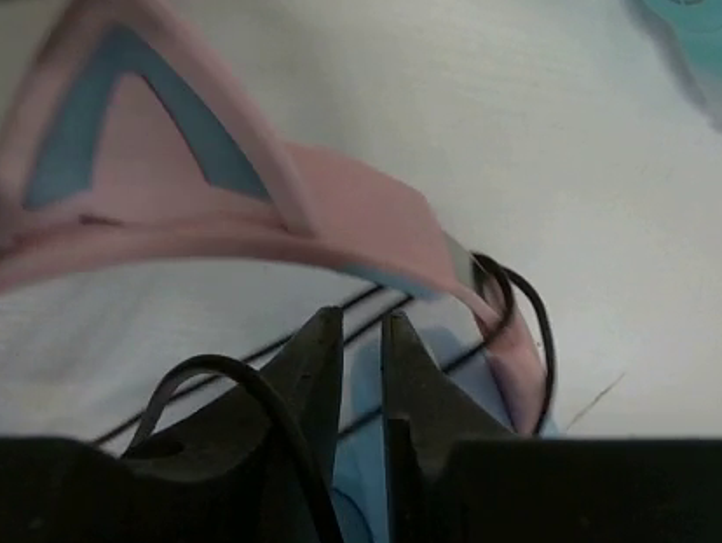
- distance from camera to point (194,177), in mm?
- 135 millimeters
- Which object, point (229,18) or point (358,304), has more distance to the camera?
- Point (358,304)
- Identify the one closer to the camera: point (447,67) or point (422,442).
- Point (422,442)
